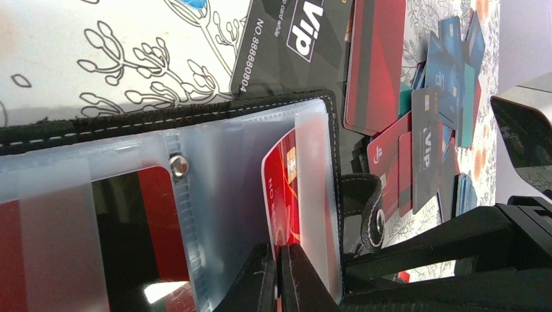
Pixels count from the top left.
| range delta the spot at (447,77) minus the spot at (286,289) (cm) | 19 |
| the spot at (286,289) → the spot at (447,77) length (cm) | 25 |
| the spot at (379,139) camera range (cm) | 17 |
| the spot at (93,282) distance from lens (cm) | 7 |
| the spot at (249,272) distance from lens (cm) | 7 |
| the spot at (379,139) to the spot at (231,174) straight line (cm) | 10 |
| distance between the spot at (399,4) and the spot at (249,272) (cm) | 18 |
